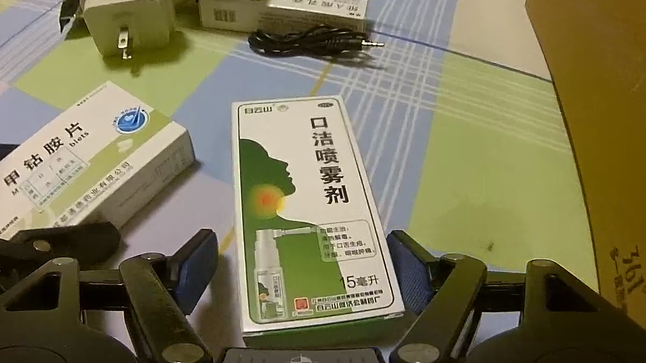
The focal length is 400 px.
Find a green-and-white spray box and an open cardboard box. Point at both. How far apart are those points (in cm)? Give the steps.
Green-and-white spray box: pixel (312, 205), depth ~ 15.1 cm
Open cardboard box: pixel (634, 71), depth ~ 14.3 cm
Offset across the image ~ 16.9 cm
Depth offset = 15.1 - 14.3 = 0.8 cm
Total distance = sqrt(offset across the image**2 + depth offset**2) = sqrt(16.9**2 + 0.8**2) = 16.9 cm
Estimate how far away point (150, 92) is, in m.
0.235
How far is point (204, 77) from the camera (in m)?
0.246
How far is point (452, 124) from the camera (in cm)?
22.3
